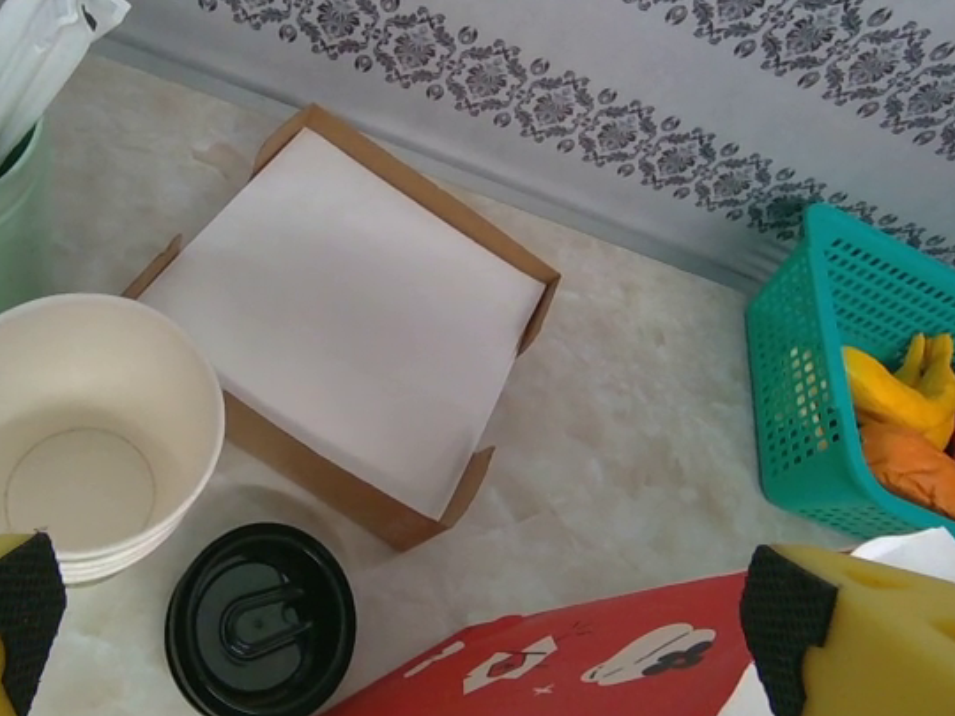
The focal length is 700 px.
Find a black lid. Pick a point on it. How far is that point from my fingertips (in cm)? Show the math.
Where the fingertips would meet: pixel (402, 574), depth ~ 9.4 cm
Black lid: pixel (260, 623), depth ~ 33.8 cm
Ahead = object depth - fingertip depth = 33.8 - 9.4 = 24.4 cm
Right of the fingertips ~ -6.7 cm
Down from the fingertips ~ 11.3 cm
Distance = sqrt(ahead**2 + right**2 + down**2) = sqrt(24.4**2 + (-6.7)**2 + 11.3**2) = 27.7 cm
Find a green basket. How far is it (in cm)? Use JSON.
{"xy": [855, 287], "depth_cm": 60.9}
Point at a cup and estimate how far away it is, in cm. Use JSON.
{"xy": [73, 425], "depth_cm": 30.8}
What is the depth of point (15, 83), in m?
0.252
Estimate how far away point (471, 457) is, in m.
0.405
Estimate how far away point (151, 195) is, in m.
0.450
